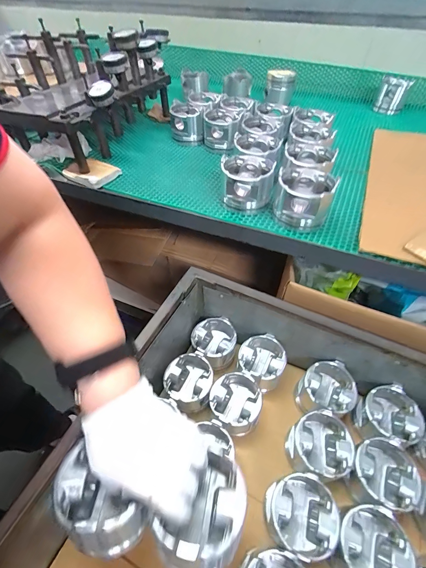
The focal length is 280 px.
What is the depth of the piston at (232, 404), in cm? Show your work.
Opposite edges: (235, 371), (235, 436)
Actual span ≈ 12.9 cm
Span in the image = 436 − 371 = 65 px
Depth = focal length × actual span ÷ span in the image = 280 × 12.9 ÷ 65 = 55.6 cm
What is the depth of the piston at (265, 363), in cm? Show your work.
Opposite edges: (242, 343), (280, 378)
Actual span ≈ 11.2 cm
Span in the image = √((280 − 242)² + (378 − 343)²) = 52 px
Depth = focal length × actual span ÷ span in the image = 280 × 11.2 ÷ 52 = 60.3 cm
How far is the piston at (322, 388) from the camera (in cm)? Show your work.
Opposite edges: (294, 393), (358, 392)
Actual span ≈ 13.0 cm
Span in the image = √((358 − 294)² + (393 − 392)²) = 64 px
Depth = focal length × actual span ÷ span in the image = 280 × 13.0 ÷ 64 = 56.9 cm
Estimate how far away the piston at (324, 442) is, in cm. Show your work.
Opposite edges: (323, 410), (323, 481)
Actual span ≈ 12.8 cm
Span in the image = 481 − 410 = 71 px
Depth = focal length × actual span ÷ span in the image = 280 × 12.8 ÷ 71 = 50.5 cm
